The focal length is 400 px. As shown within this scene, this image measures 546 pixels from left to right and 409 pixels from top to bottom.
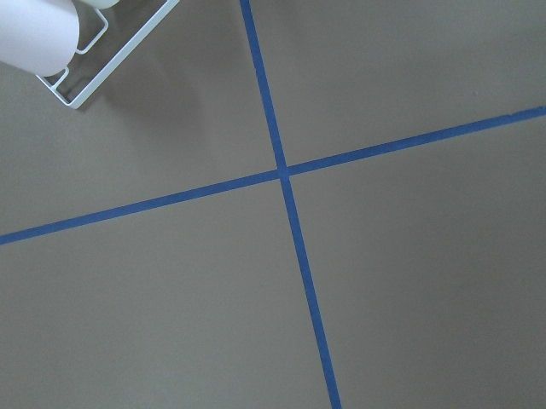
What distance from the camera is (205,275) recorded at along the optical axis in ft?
1.34

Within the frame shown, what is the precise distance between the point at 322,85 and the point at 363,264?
0.18 metres

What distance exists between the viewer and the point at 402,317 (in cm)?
39.3

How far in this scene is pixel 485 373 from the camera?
0.39 m

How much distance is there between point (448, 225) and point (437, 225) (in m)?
0.01

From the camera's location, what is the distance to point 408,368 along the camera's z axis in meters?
0.39

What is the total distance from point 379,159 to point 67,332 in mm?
371

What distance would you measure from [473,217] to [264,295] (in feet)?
0.72

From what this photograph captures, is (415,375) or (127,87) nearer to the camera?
(415,375)

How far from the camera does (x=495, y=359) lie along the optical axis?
15.19 inches

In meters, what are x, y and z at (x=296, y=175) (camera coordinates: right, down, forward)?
(0.023, -0.031, 0.403)

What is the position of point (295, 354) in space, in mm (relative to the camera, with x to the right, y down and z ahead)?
(22, 149, 400)

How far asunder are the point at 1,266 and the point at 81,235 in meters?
0.10

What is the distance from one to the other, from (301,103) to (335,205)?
0.360 feet

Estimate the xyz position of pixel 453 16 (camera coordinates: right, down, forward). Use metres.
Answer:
(0.179, -0.190, 0.394)

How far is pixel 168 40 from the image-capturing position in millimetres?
415

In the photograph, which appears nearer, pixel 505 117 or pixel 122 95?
pixel 505 117

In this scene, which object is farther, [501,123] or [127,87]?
[127,87]

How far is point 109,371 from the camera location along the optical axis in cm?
41.4

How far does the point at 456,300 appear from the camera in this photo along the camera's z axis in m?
0.39

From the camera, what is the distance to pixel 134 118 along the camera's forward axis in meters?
0.42
